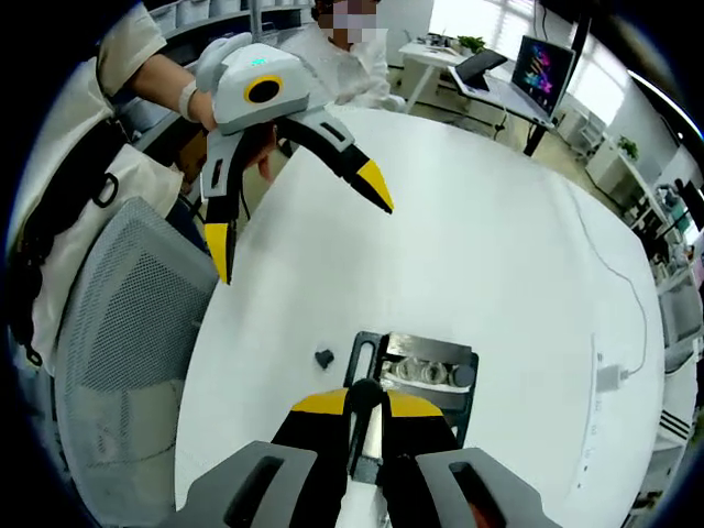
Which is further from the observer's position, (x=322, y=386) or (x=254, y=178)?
(x=254, y=178)

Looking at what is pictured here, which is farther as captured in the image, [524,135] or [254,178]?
[524,135]

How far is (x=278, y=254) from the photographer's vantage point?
0.893 feet

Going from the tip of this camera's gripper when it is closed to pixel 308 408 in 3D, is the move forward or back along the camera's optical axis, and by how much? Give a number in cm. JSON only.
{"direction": "back", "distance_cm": 4.4}

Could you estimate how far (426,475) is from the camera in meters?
0.04

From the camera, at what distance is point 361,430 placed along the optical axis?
18.5cm

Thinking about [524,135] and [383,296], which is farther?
[524,135]

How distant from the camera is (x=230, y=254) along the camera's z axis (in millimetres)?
162

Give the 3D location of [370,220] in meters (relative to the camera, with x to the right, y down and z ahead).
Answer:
(0.010, -0.077, 0.300)

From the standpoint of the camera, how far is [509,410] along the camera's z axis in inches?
7.96

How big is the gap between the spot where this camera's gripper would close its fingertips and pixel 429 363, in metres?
0.08

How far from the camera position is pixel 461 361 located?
18.6 centimetres

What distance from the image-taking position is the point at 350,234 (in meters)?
0.29

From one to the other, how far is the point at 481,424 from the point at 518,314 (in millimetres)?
147

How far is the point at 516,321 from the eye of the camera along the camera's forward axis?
0.818 ft

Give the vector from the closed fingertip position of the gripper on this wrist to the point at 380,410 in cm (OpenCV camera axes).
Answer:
(1.2, 5.5, 5.8)

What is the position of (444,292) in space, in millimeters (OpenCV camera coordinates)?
(97, 15, 262)

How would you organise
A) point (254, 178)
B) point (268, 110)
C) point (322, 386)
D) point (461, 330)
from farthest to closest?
point (254, 178) > point (461, 330) > point (322, 386) > point (268, 110)

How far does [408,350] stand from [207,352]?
0.22m

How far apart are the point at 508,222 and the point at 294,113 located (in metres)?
0.34

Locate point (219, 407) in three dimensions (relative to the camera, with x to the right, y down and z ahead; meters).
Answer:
(-0.156, 0.140, 0.191)

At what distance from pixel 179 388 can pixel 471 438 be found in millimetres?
355

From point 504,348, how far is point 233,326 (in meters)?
0.32

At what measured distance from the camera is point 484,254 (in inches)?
11.34

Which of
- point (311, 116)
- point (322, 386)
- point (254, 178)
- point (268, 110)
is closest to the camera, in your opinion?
point (268, 110)

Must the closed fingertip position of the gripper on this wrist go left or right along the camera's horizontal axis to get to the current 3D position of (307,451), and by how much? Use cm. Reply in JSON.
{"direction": "left", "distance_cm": 2.0}

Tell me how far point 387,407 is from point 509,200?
1.334ft
